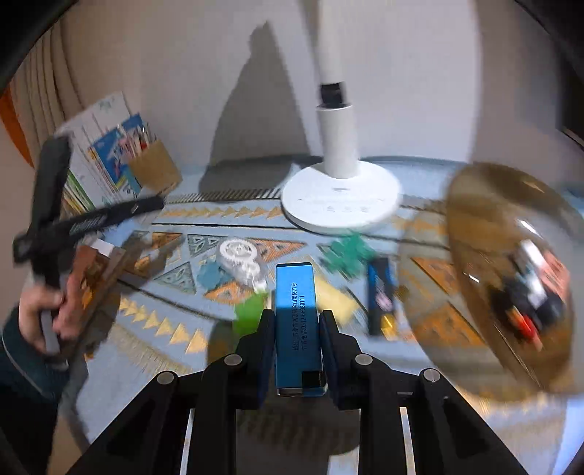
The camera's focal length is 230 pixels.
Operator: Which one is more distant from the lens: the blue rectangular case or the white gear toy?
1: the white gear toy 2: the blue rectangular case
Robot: 1
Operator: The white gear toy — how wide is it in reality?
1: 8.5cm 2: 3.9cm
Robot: 2
